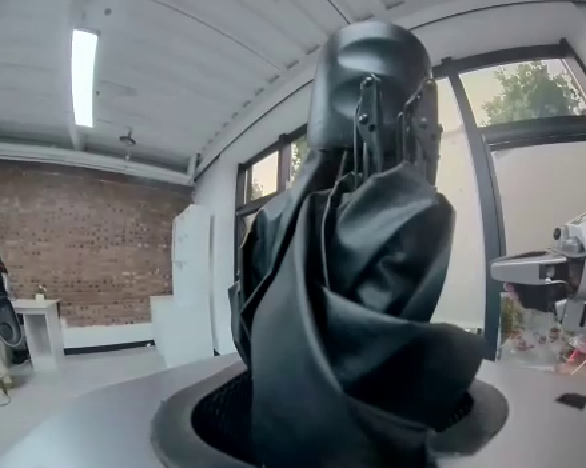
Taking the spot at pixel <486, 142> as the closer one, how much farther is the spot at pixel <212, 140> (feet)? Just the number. 6.6
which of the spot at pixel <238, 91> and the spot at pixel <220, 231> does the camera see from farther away spot at pixel <220, 231>
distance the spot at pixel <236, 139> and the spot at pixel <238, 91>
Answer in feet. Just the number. 2.1
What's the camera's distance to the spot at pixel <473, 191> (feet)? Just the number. 2.9
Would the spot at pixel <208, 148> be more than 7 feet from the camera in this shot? yes
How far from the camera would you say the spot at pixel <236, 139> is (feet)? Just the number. 8.1
